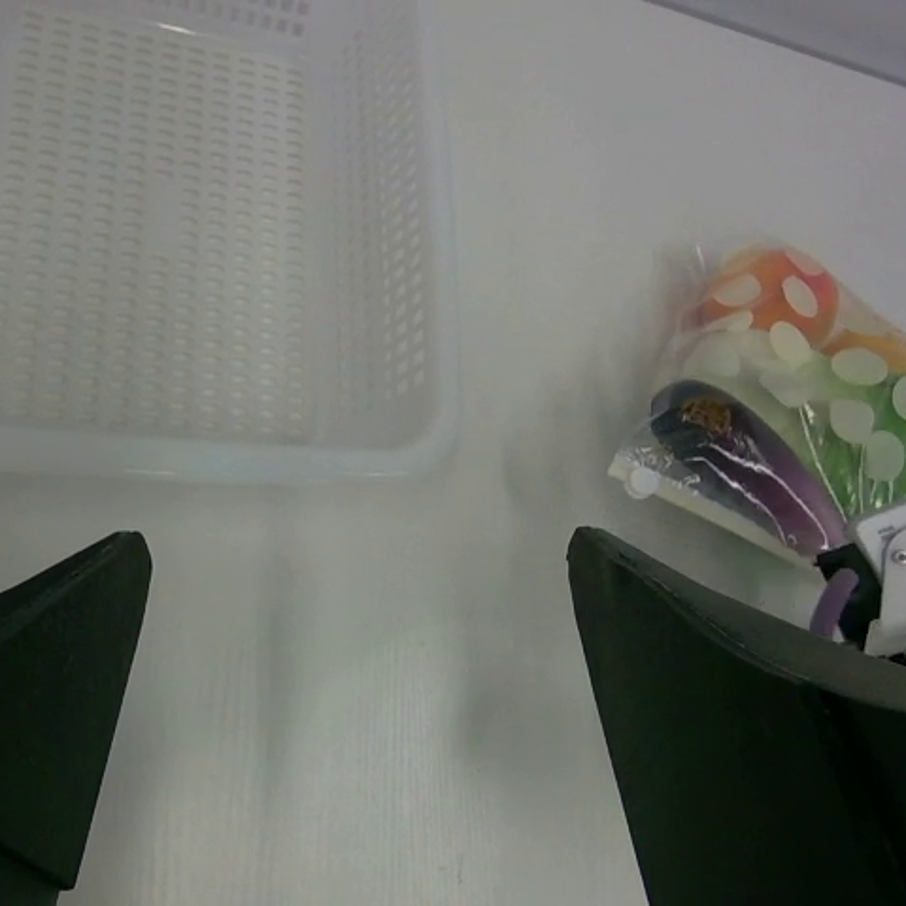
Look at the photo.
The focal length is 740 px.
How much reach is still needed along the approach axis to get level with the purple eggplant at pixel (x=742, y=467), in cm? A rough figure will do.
Roughly 18 cm.
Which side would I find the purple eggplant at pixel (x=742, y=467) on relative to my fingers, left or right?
Right, judging by the image.
